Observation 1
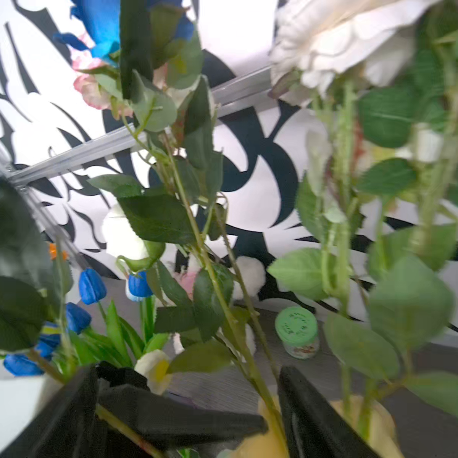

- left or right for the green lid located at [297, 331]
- right
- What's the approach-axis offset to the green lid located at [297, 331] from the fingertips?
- ~25.5 centimetres
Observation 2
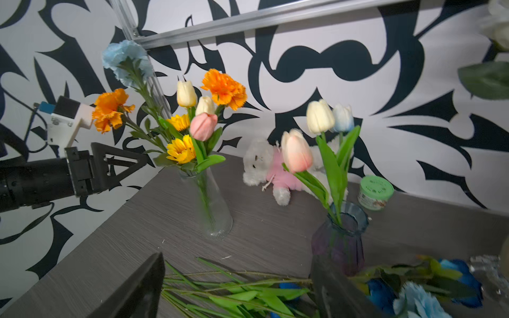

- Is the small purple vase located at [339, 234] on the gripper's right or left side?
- right
